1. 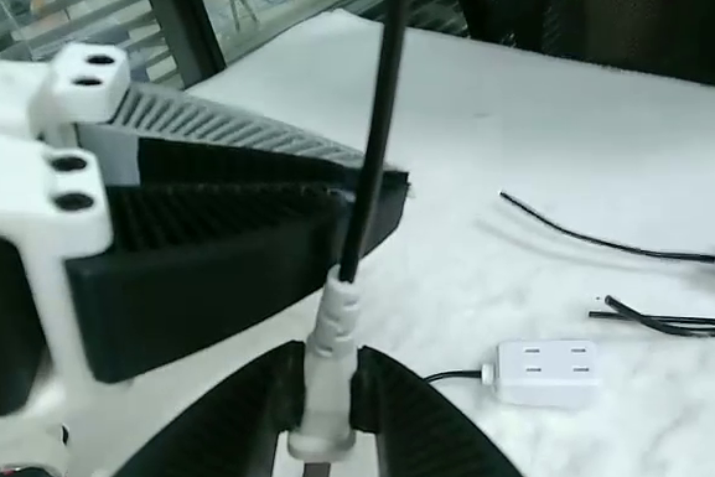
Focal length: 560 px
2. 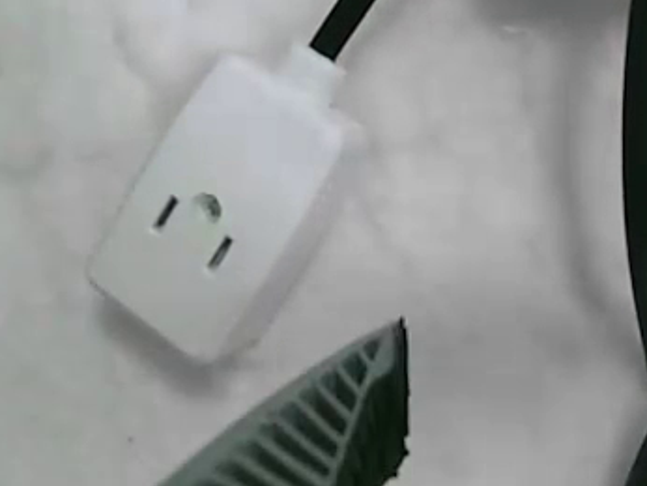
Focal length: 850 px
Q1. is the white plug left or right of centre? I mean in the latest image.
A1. Left

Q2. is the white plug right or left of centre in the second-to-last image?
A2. Right

